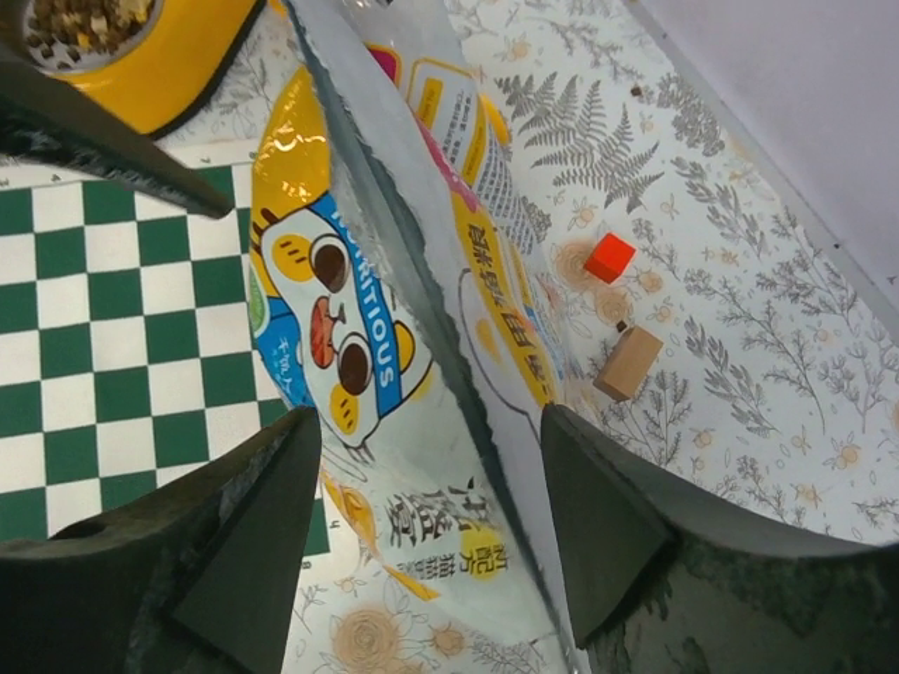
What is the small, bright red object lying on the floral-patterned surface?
A red cube-shaped block
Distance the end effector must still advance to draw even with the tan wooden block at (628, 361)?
190 millimeters
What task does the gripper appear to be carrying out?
Handling a pet food bag
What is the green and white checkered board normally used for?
It is normally used for playing board games such as chess or checkers.
